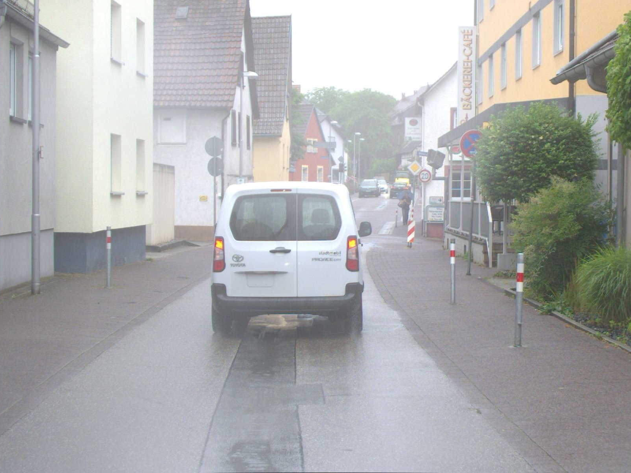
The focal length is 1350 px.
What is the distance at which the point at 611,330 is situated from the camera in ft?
51.6

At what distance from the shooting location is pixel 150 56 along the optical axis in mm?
32191

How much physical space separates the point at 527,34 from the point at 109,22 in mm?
13832

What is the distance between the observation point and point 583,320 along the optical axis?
54.0ft

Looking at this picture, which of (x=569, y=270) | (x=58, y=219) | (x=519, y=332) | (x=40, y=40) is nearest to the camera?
(x=519, y=332)

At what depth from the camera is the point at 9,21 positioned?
20.4 meters

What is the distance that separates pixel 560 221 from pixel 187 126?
3335cm

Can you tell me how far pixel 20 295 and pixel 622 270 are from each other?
986cm

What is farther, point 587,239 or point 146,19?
point 146,19

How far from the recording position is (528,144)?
1001 inches

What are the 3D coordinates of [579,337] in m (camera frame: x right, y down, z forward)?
(2.97, 1.13, 15.23)

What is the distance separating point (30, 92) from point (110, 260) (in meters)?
5.92

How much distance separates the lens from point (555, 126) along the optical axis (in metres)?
25.4

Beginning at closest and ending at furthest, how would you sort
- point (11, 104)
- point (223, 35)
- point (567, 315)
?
1. point (567, 315)
2. point (11, 104)
3. point (223, 35)

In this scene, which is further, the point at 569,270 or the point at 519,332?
the point at 569,270

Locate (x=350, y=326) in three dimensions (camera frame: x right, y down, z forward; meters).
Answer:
(0.39, 1.03, 15.42)

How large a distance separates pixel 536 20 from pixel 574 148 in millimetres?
10344

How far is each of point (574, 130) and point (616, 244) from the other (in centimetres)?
628

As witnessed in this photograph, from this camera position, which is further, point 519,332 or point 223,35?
point 223,35

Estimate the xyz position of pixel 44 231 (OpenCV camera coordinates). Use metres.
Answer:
(-4.26, -0.08, 21.27)

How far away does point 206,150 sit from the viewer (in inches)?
2013

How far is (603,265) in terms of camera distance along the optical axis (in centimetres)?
1627

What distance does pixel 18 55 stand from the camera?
21.2m
